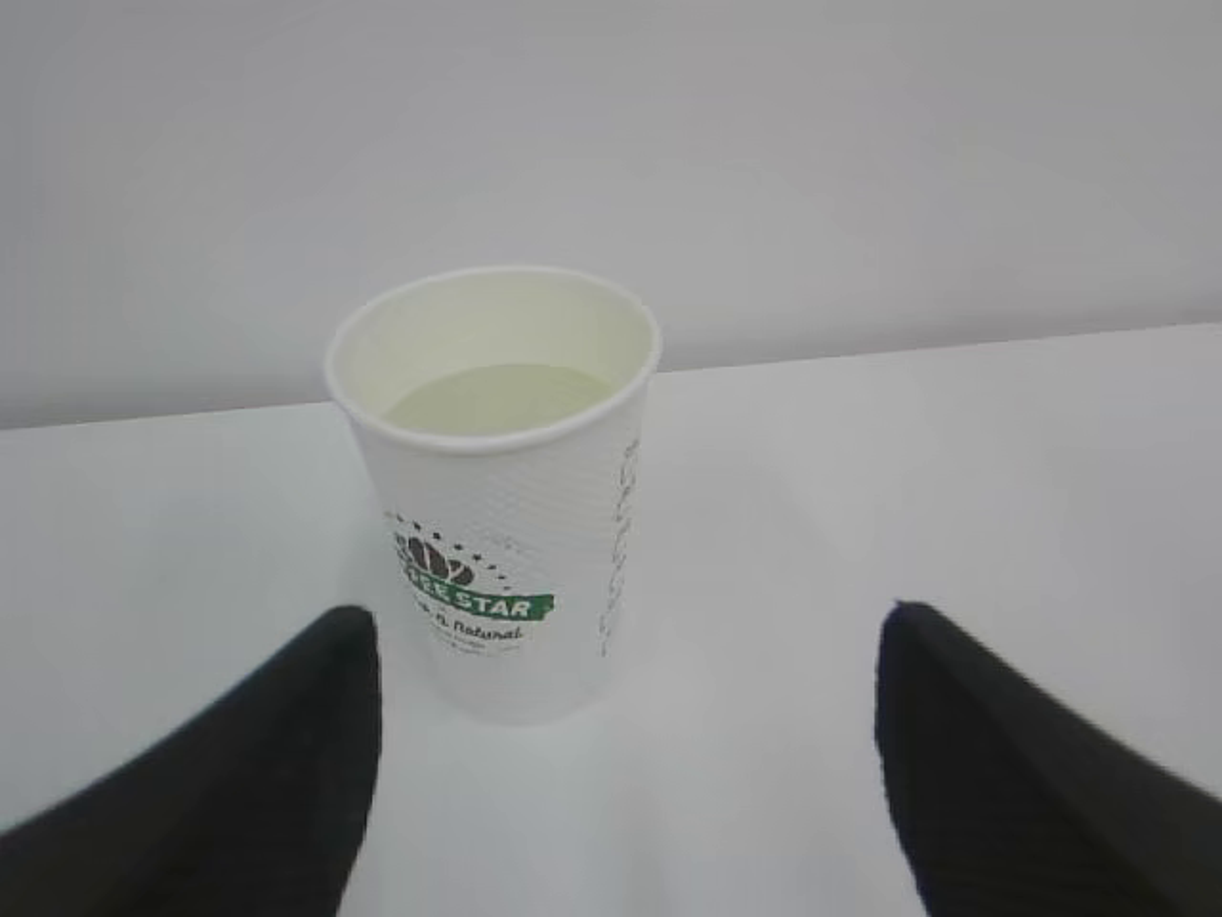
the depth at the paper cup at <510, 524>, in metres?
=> 0.218 m.
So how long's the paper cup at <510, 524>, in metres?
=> 0.128 m.
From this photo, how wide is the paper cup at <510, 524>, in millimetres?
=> 69 mm.
